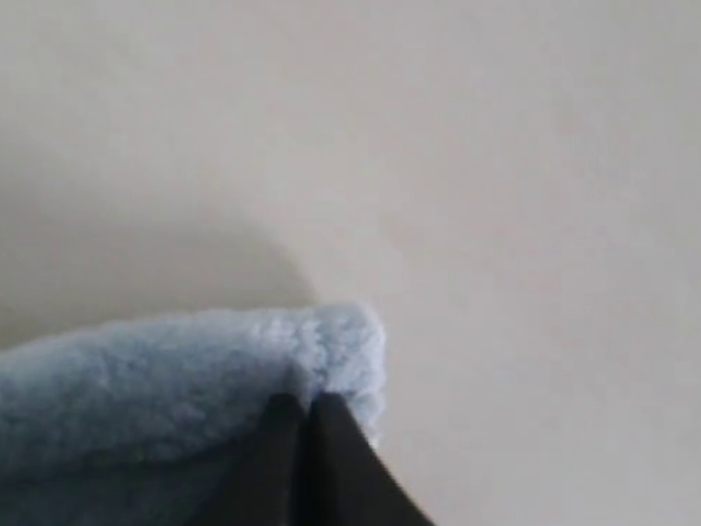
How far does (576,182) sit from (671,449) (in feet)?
0.24

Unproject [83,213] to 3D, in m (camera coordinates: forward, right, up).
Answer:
(0.105, -0.041, 0.007)

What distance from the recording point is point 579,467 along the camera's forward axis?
16.5 cm

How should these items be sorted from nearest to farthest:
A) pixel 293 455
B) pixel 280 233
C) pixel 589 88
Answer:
pixel 293 455 → pixel 280 233 → pixel 589 88

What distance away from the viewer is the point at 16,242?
0.10 meters

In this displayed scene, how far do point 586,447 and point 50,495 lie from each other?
0.12 metres

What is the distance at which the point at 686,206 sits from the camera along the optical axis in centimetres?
19.3

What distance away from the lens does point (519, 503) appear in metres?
0.15

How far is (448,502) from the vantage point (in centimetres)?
14.1

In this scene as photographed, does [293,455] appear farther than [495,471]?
No

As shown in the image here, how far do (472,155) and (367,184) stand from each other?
0.03 m

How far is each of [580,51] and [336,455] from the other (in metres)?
0.12

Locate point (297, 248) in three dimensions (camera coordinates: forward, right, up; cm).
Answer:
(12.5, -0.9, 0.3)

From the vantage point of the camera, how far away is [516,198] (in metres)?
0.16

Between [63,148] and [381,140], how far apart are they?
0.196ft

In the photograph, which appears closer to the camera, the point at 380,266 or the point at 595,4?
the point at 380,266

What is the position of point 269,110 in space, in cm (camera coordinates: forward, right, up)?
(12.4, -1.4, 2.7)

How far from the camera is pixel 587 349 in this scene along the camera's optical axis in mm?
168

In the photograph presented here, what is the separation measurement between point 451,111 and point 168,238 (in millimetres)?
67

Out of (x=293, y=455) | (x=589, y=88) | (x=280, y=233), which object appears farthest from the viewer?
(x=589, y=88)

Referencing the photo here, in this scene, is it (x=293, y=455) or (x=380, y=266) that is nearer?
(x=293, y=455)

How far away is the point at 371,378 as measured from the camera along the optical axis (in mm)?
131

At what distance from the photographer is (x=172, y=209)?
11.3 centimetres
